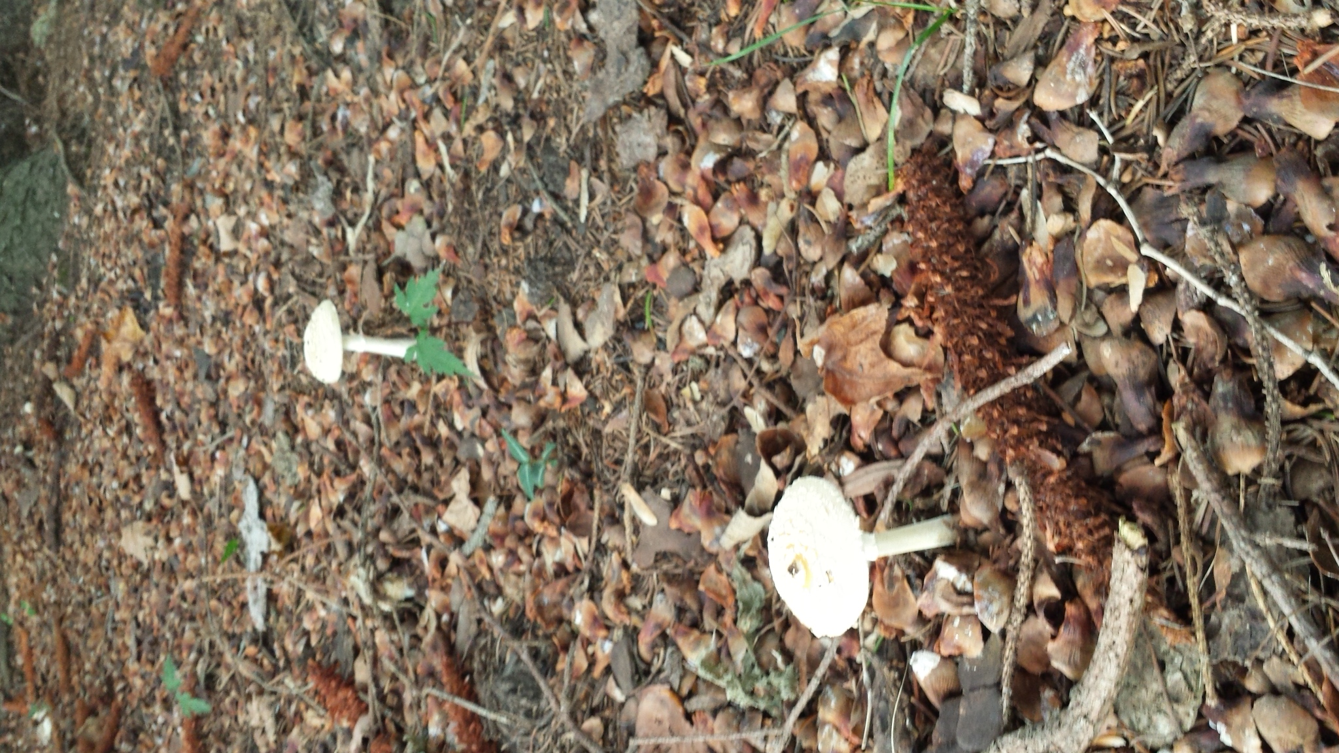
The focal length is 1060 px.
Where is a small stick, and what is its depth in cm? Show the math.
Position in the image: (1019, 585)
Edges: (1006, 722), (1024, 473)
Size in the image = √((1024 - 1006)² + (722 - 473)²) = 250 px
Actual size ≈ 6.5 cm
Distance = focal length · actual size / size in the image = 1060 · 6.5 / 250 = 27.6 cm
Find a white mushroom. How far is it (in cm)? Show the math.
Position in the image: (834, 553)
Edges: (771, 567), (952, 528)
Size in the image = √((952 - 771)² + (567 - 528)²) = 185 px
Actual size ≈ 5.3 cm
Distance = focal length · actual size / size in the image = 1060 · 5.3 / 185 = 30.4 cm
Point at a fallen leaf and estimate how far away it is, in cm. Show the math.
Position in the image: (857, 357)
Edges: (820, 327), (898, 390)
Size in the image = √((898 - 820)² + (390 - 327)²) = 100 px
Actual size ≈ 3.0 cm
Distance = focal length · actual size / size in the image = 1060 · 3.0 / 100 = 31.8 cm
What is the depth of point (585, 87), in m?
0.416
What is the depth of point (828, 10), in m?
0.337
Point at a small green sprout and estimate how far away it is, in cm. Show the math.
Position in the image: (420, 317)
Edges: (411, 280), (442, 374)
Size in the image = √((442 - 411)² + (374 - 280)²) = 99 px
Actual size ≈ 4.2 cm
Distance = focal length · actual size / size in the image = 1060 · 4.2 / 99 = 45.0 cm
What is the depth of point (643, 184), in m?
0.393
